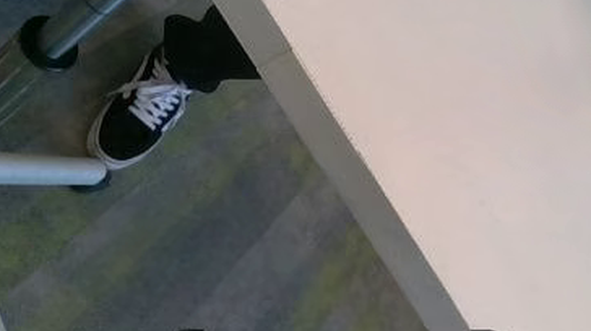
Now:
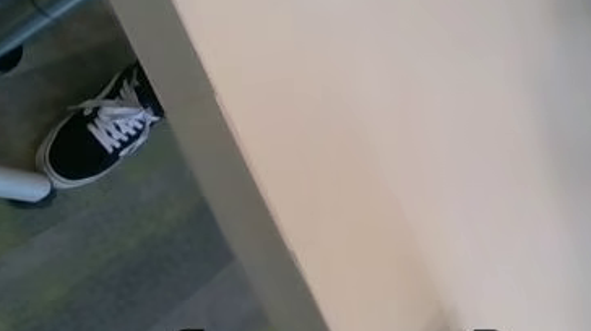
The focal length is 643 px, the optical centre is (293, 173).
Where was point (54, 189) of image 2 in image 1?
[109, 170]
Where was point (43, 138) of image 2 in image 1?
[90, 125]
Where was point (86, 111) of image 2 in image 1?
[125, 94]
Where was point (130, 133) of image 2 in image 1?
[169, 109]
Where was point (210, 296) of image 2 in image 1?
[264, 250]
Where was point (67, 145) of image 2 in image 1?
[113, 128]
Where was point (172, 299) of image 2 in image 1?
[231, 257]
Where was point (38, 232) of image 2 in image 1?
[101, 213]
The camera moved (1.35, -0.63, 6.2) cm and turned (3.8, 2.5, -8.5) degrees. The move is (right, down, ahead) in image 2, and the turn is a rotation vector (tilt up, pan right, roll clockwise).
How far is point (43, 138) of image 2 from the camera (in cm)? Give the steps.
Match in image 1: (90, 125)
Lens distortion: small
Corrected for the turn = (90, 125) rotated by (-3.8, -2.5, 8.5) degrees = (66, 135)
Parallax in x = 66 - 43 = 23 px
Pixels from centre = 66 - 293 = -227 px
Depth = (focal length * move right - pixels from centre * move ahead) / parallax = (643 * 1.35 - (-227) * 6.2) / 23 = (868.05 - (-1407.4)) / 23 = 2275.45 / 23 = 98.9 cm
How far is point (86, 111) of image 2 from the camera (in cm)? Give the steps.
Match in image 1: (125, 94)
Lens distortion: small
Corrected for the turn = (125, 94) rotated by (-3.8, -2.5, 8.5) degrees = (107, 110)
Parallax in x = 107 - 86 = 21 px
Pixels from centre = 107 - 293 = -186 px
Depth = (focal length * move right - pixels from centre * move ahead) / parallax = (643 * 1.35 - (-186) * 6.2) / 21 = (868.05 - (-1153.2)) / 21 = 2021.25 / 21 = 96.2 cm
